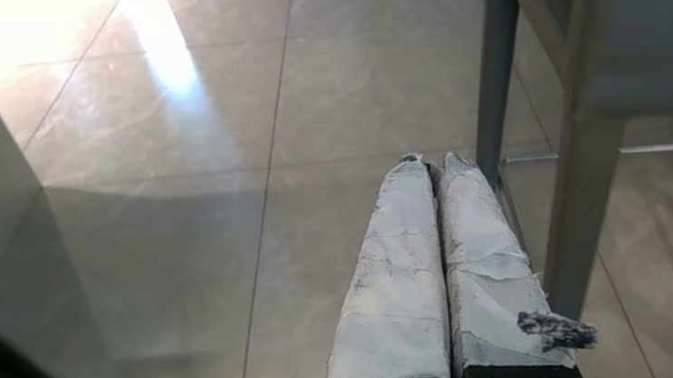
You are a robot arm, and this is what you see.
The spot at (317,81) lies at roughly 5.3ft from the camera.
The floor tiles near (159,46) lies at roughly 6.1ft from the camera.
The spot at (56,160) lies at roughly 4.8ft from the camera.
The spot at (174,165) lies at roughly 4.6ft from the camera.
The spot at (647,241) lies at roughly 3.4ft from the camera.
The spot at (338,120) lies at roughly 4.8ft from the camera.
